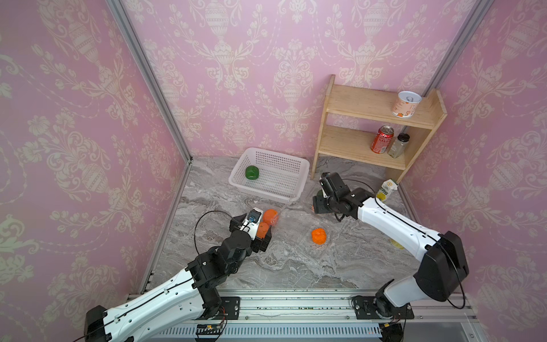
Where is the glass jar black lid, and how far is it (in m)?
(397, 151), 0.898 m
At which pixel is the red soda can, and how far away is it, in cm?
(381, 141), 88.5 cm
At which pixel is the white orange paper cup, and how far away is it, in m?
(405, 106), 0.724 m
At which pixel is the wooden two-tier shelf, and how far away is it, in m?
(376, 107), 0.802 m
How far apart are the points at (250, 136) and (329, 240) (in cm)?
66.5
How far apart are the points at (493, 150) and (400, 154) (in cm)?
28.8
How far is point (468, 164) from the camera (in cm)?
77.0
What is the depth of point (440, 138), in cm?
89.9
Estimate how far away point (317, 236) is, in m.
0.88
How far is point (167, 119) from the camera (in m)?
1.03
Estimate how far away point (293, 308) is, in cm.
76.8
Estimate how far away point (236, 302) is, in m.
0.77
